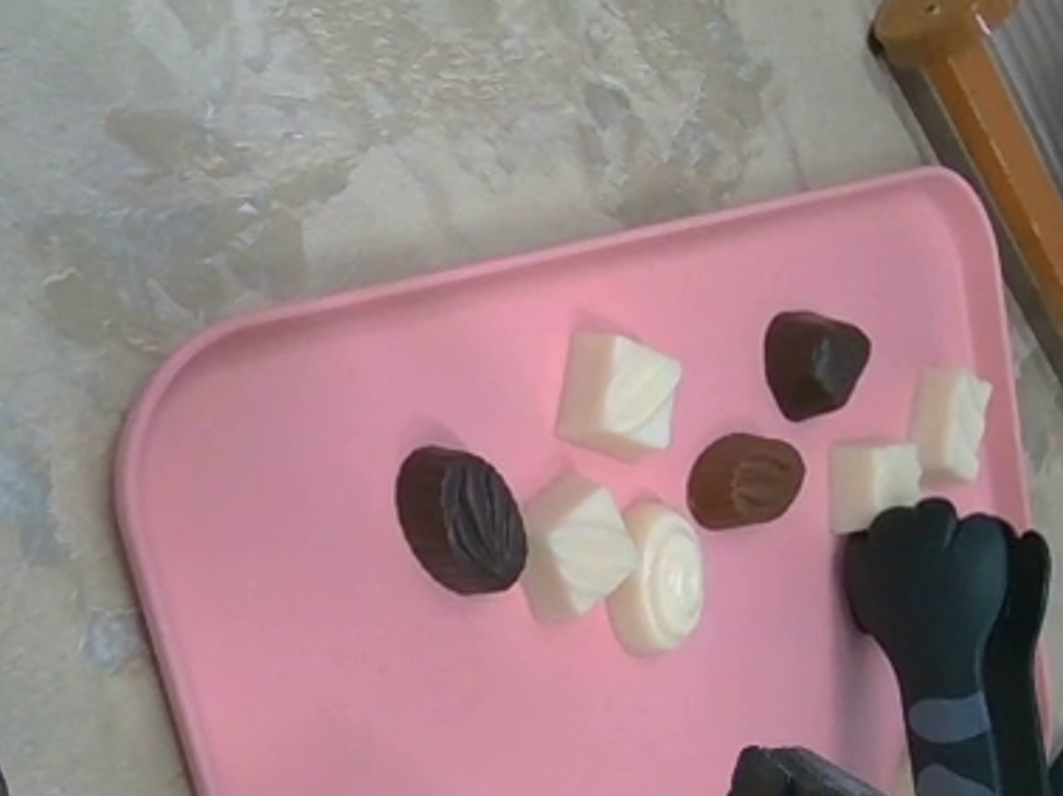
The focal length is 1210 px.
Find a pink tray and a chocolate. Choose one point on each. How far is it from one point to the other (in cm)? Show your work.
Pink tray: pixel (423, 729), depth ≈ 27.4 cm
Chocolate: pixel (465, 530), depth ≈ 26.3 cm
Difference in the image plane ≈ 4.6 cm
Depth difference = 27.4 − 26.3 = 1.1 cm
Total distance = √(difference in the image plane² + depth difference²) = √(4.6² + 1.1²) = 4.7 cm
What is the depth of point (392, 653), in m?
0.268
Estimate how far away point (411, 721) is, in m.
0.273
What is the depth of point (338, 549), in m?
0.259
